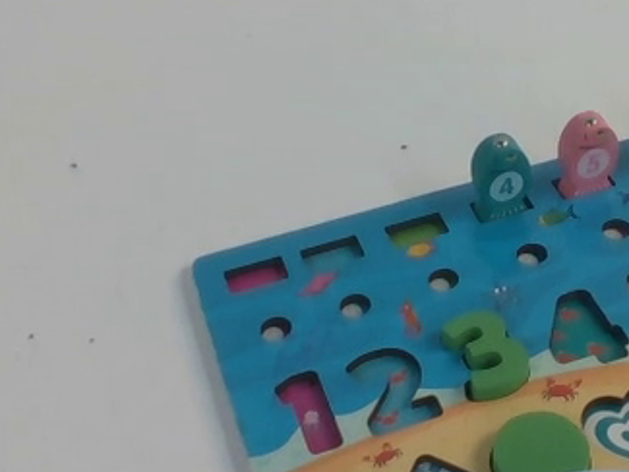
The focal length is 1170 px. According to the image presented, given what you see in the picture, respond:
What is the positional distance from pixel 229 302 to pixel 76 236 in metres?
0.09

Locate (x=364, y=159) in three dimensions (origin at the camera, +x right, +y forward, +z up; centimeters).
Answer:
(2.2, 52.4, 3.4)

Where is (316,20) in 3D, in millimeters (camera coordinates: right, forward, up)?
(1, 605, 110)

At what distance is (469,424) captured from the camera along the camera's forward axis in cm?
40.7

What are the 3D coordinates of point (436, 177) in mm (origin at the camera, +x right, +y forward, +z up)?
(53, 509, 26)

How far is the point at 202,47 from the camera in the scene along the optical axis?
0.60 metres

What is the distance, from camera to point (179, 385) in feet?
1.44

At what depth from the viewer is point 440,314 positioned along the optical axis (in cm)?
44.3

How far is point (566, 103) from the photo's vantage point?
1.768 feet

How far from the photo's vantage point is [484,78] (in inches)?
21.96

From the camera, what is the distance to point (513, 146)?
45.8cm

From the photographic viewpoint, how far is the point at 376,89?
1.835 feet

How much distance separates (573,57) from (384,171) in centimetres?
12.1

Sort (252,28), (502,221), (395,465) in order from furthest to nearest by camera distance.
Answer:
(252,28) → (502,221) → (395,465)

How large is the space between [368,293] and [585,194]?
102mm

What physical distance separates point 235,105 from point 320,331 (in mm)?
158

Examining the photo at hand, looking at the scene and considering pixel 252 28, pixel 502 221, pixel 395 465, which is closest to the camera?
pixel 395 465

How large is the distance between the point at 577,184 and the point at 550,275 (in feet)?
0.15

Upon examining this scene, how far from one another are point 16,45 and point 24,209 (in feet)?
0.41

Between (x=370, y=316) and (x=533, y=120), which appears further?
(x=533, y=120)

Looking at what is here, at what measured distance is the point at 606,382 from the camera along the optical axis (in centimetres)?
41.6

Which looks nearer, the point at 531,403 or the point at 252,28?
the point at 531,403
